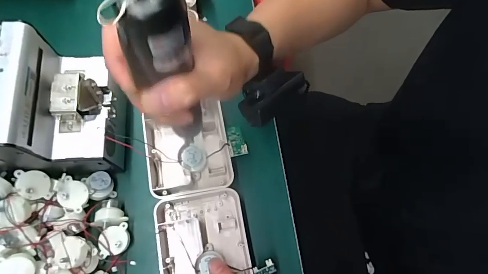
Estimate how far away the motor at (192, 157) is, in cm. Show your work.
Opposite edges: (193, 143), (193, 172)
Physical span ~ 3.6 cm
Span in the image = 172 - 143 = 29 px
Focal length ~ 320 px
Depth = focal length * physical span / span in the image = 320 * 3.6 / 29 = 39.7 cm
